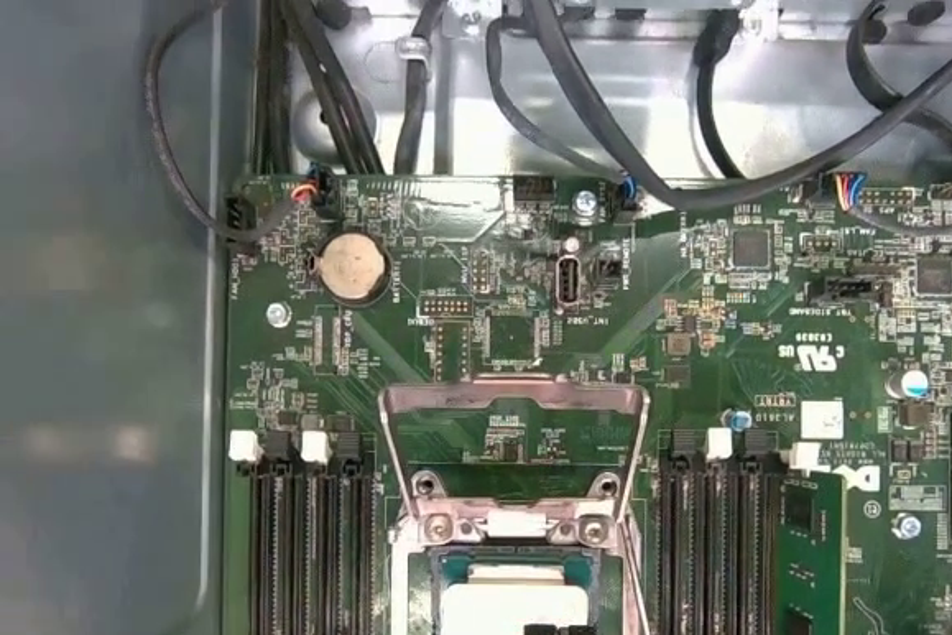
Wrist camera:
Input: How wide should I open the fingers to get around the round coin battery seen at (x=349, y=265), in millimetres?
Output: roughly 21mm
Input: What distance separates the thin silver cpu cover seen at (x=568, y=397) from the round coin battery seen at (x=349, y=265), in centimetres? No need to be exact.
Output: roughly 8cm
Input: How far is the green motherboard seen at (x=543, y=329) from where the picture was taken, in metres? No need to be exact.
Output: roughly 0.20m
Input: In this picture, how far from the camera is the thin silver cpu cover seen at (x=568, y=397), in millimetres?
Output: roughly 200mm
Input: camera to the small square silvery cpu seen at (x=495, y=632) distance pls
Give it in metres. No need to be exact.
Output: roughly 0.19m
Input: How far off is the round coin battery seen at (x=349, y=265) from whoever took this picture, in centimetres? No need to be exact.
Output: roughly 20cm
